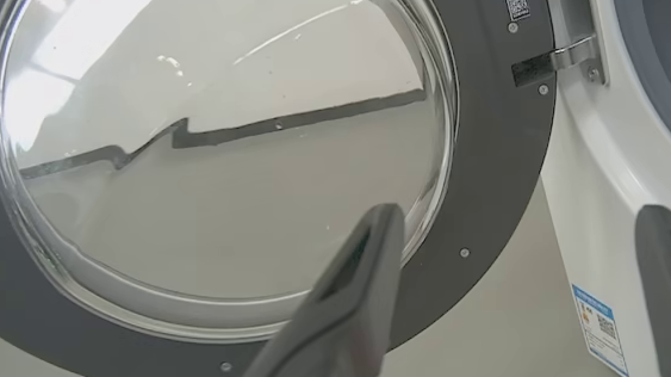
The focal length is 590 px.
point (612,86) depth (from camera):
0.429 m
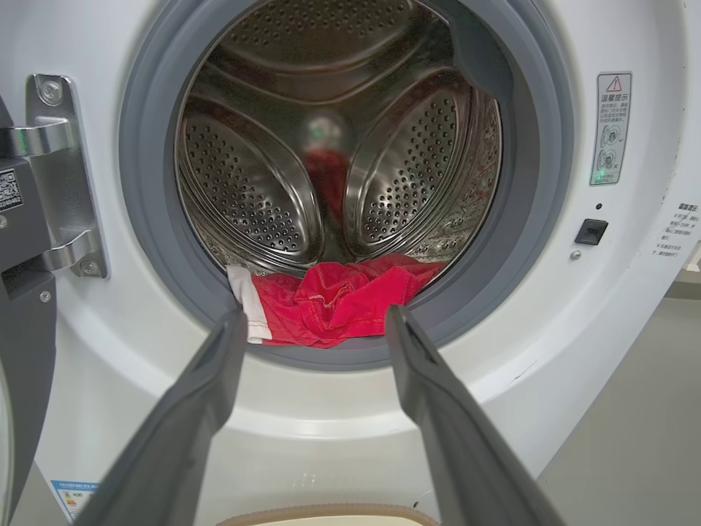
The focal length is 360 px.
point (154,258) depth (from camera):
0.265 m
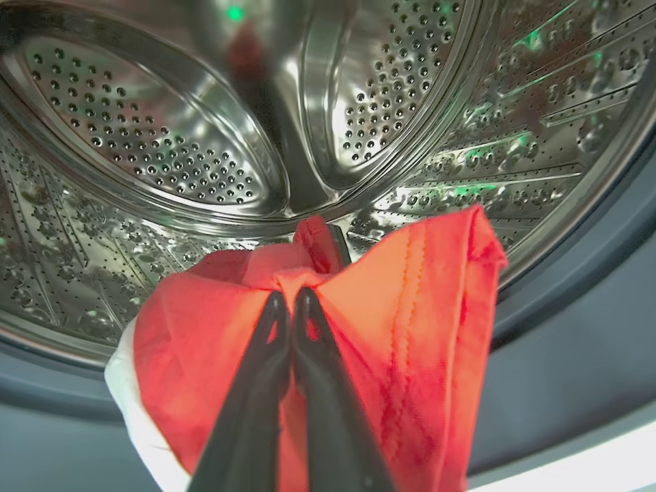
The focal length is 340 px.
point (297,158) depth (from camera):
0.396 m
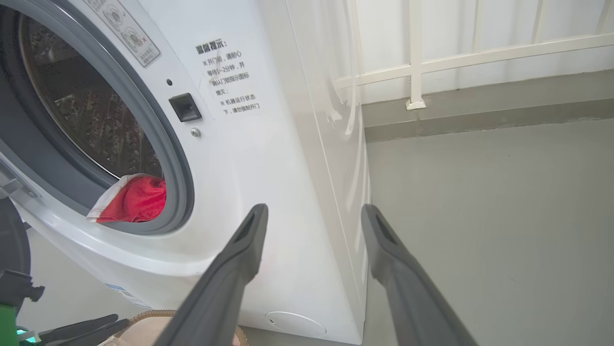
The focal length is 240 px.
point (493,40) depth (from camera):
0.765 m
